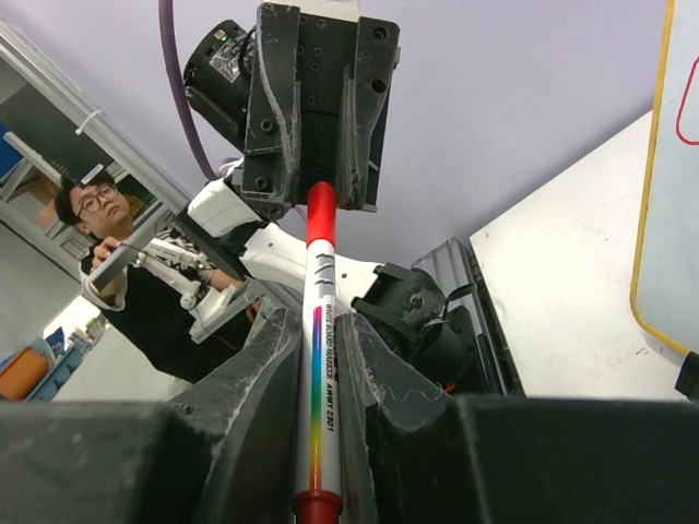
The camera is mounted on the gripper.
Q1. Pick the nearer of the marker seen at (317,361) and the person seen at (104,209).
A1. the marker

Q2. Checking: how far is the marker seen at (317,361) from the person seen at (104,209)?
A2. roughly 1.559 m

Q3. So how far is the spot at pixel (223,304) from the spot at pixel (143,179)?
A3. roughly 0.735 m

Q4. How far is the spot at pixel (447,225) to the spot at pixel (597,237)?
A4. roughly 0.263 m

Q5. Please tell me the depth of the spot at pixel (346,406) as seen from the camera.
A5. roughly 0.103 m

Q6. Is the spot at pixel (143,179) more distant from the camera than 0.5 m? (Y/N)
A6. Y

Q7. What's the distance to the spot at pixel (390,147) from the camera position?
A7. roughly 0.727 m

